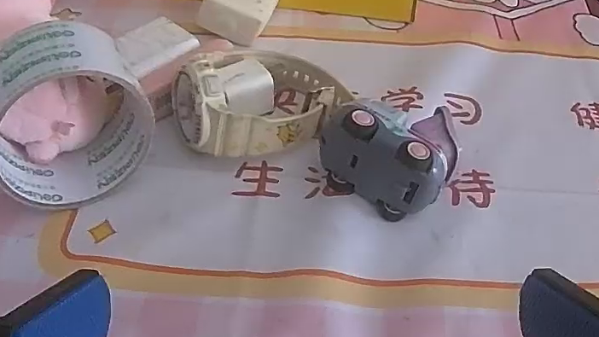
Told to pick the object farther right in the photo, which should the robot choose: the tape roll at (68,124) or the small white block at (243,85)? the small white block
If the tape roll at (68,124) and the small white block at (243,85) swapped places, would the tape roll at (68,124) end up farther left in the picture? no
